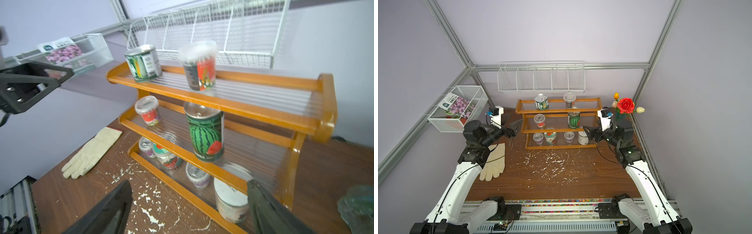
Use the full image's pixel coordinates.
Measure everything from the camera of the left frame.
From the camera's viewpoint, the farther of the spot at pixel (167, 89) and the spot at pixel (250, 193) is the spot at pixel (167, 89).
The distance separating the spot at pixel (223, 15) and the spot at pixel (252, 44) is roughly 5.1 in.
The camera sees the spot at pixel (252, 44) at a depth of 17.1 in.
